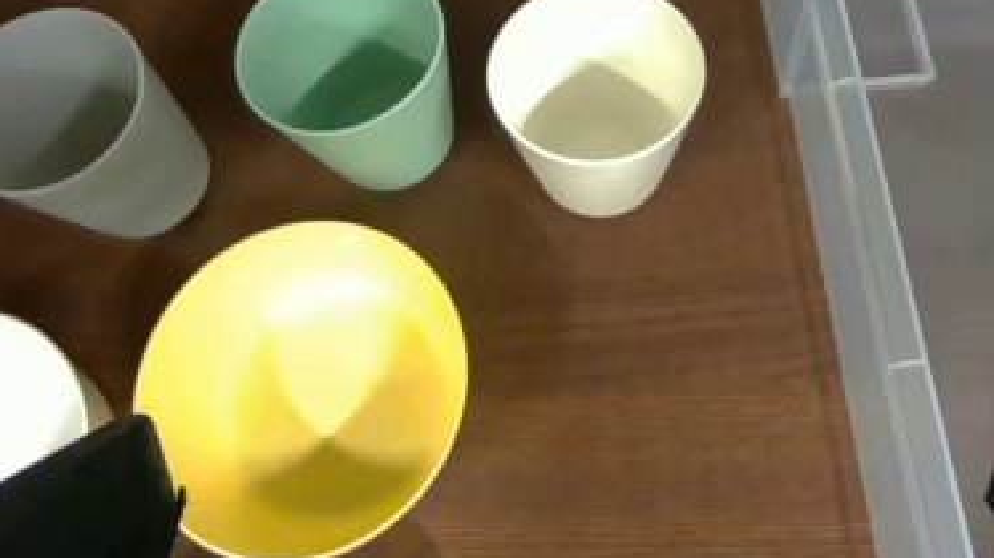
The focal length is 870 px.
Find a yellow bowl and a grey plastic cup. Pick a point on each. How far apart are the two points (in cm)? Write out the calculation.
Yellow bowl: pixel (304, 362), depth ≈ 35.0 cm
Grey plastic cup: pixel (67, 139), depth ≈ 36.0 cm
Gap across the image ≈ 13.7 cm
Depth gap = 36.0 − 35.0 = 1.0 cm
Distance = √(gap across the image² + depth gap²) = √(13.7² + 1.0²) = 13.7 cm
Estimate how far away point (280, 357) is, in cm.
35.0
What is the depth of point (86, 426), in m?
0.32
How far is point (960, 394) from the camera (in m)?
0.34
